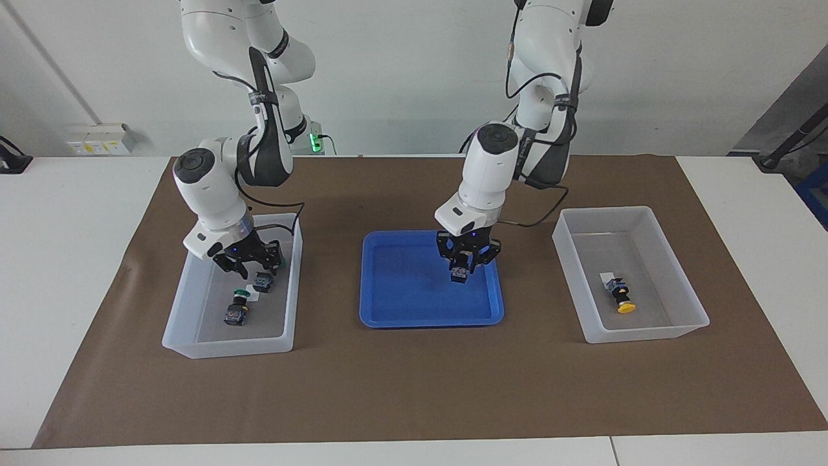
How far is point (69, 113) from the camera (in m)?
1.768
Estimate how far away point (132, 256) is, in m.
1.002
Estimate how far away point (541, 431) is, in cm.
79.3
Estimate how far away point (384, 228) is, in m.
1.083
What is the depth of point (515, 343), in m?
0.899
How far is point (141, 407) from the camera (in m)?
0.805
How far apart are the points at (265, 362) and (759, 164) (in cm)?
156.0
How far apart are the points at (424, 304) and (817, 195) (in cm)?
243.1
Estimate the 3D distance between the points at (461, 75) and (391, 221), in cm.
95.3
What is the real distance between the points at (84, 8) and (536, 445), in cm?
198.7
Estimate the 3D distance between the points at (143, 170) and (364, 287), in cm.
79.1
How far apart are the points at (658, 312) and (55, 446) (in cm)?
130.6
